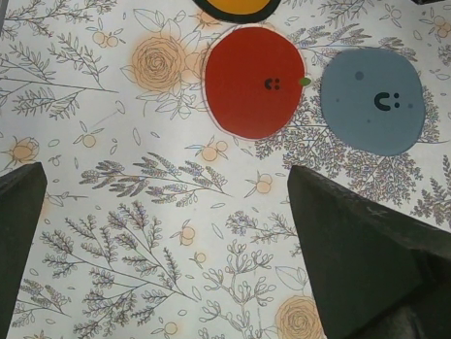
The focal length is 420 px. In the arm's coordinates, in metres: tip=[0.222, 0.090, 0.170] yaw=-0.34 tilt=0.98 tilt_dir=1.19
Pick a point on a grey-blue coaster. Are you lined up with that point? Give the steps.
Grey-blue coaster: pixel (372, 104)
Going straight down, the gripper lands at: (153, 172)
Offset right in the picture ≈ 0.171 m
Offset up in the picture ≈ 0.053 m
Picture right, in the arm's axes = (cos(yaw), sin(yaw)) = (cos(-0.34), sin(-0.34)) = (0.943, -0.333)
Picture up, in the arm's axes = (-sin(yaw), cos(yaw)) = (0.333, 0.943)
Move = offset right · picture right + offset up · picture up = 0.171 · (0.943, -0.333) + 0.053 · (0.333, 0.943) = (0.179, -0.007) m
New position = tip + move = (0.222, 0.090) + (0.179, -0.007) = (0.401, 0.083) m
Distance to move = √(0.179² + (-0.007)²) = 0.179 m
Lined up (within 0.02 m)? 0.179 ≥ 0.02, so no
